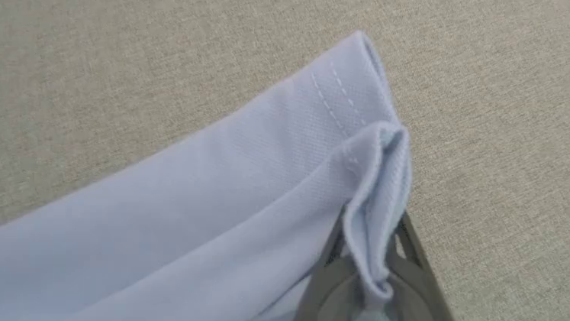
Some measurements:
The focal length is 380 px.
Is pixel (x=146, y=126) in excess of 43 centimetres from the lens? Nope.
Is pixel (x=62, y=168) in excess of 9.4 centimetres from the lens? Yep.
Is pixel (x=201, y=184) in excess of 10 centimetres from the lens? Yep.
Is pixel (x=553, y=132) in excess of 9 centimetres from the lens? Yep.
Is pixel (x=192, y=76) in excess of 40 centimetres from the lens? Nope.
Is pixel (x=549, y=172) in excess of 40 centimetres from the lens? Nope.
